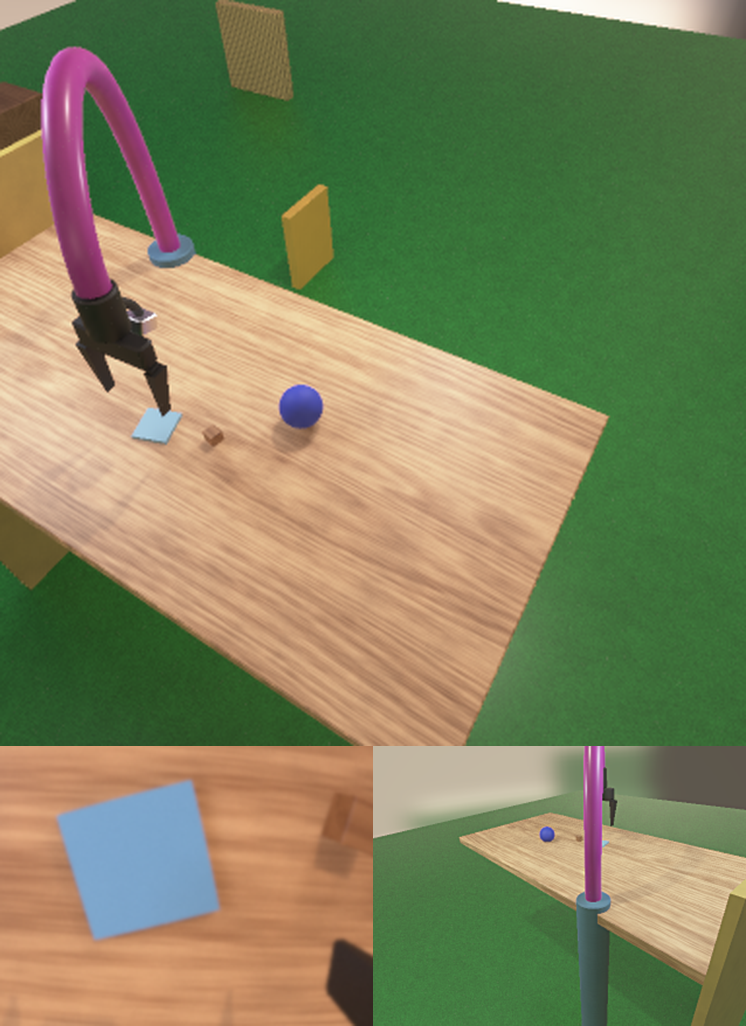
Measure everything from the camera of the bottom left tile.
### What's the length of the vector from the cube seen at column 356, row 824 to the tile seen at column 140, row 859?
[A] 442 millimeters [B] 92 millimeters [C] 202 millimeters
B

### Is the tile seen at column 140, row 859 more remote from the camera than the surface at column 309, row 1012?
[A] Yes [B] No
B

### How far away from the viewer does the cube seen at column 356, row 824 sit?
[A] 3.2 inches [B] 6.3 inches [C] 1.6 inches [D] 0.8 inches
B

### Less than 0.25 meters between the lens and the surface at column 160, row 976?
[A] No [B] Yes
B

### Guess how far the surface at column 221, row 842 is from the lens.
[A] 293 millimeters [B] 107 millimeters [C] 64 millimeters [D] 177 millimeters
D

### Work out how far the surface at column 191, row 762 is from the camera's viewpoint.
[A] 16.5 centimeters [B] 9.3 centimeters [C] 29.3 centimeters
A

